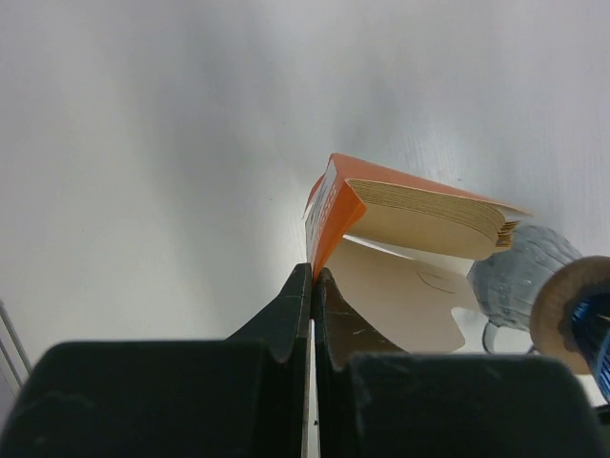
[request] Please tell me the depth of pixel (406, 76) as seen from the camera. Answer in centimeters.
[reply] 33.8
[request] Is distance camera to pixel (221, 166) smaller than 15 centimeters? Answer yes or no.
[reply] no
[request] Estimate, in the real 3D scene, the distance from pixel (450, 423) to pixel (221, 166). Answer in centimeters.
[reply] 33.2
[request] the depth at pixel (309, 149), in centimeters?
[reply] 34.4
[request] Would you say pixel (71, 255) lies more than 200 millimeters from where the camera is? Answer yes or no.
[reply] yes
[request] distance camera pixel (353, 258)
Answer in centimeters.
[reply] 20.2
